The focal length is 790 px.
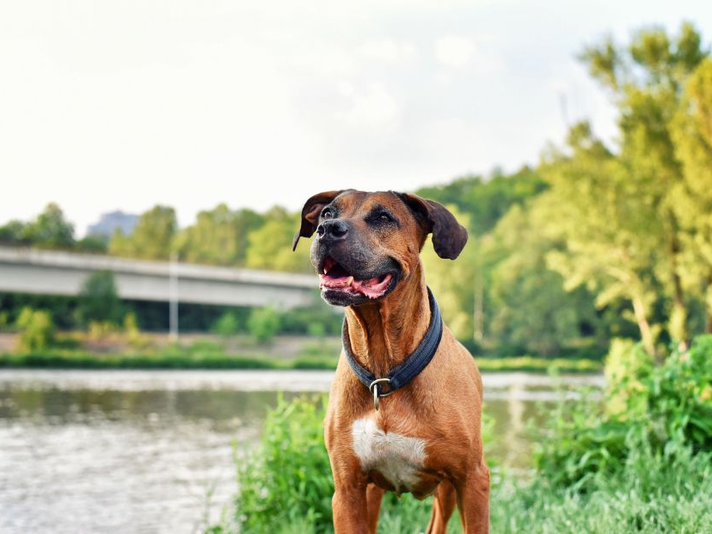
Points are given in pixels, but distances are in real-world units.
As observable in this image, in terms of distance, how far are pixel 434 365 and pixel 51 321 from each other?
51.0 m

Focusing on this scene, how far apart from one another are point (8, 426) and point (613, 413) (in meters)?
15.1

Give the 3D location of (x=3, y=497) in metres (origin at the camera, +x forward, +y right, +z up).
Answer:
(10.87, -4.85, -3.17)

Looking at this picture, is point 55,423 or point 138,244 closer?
point 55,423

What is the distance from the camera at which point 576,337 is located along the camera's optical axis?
164ft

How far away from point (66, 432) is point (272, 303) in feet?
132

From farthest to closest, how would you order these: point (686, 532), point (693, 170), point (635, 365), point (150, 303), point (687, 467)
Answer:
point (150, 303)
point (693, 170)
point (635, 365)
point (687, 467)
point (686, 532)

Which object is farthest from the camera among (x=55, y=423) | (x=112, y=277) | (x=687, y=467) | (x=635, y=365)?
(x=112, y=277)

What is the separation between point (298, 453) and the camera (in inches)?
251

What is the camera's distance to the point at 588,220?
25559 millimetres

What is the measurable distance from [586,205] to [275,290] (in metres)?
34.4

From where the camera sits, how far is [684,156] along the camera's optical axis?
868 inches

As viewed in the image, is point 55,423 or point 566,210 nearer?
point 55,423

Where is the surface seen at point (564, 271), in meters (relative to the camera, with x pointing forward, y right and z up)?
(28.25, 7.40, -0.15)

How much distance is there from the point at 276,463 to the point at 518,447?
8.75 metres

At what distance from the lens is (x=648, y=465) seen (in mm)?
5477

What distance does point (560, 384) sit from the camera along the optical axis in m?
6.99

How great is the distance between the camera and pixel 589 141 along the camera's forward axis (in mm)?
27110

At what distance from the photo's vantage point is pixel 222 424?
18.2 metres

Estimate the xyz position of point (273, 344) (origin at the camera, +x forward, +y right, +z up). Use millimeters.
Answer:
(55790, -5776, -5443)

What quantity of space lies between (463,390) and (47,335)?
155 ft

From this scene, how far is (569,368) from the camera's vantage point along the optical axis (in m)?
44.2
